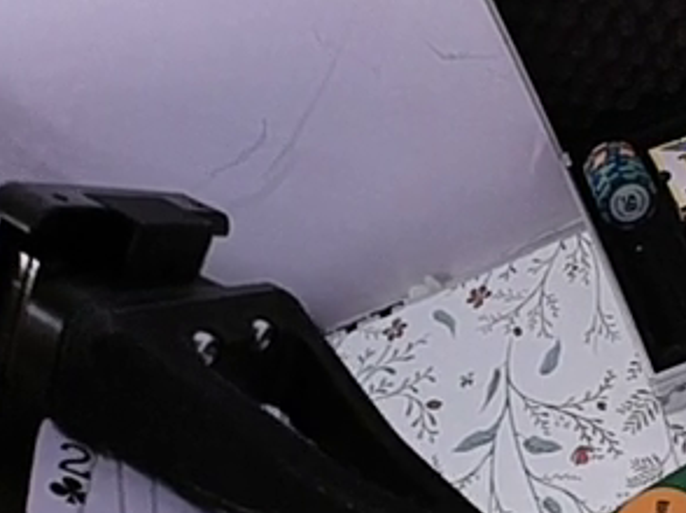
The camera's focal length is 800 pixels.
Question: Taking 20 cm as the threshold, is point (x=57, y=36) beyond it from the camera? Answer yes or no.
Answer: yes

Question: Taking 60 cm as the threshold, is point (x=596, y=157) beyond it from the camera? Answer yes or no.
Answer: no

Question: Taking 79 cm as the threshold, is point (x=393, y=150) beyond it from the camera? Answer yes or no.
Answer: no

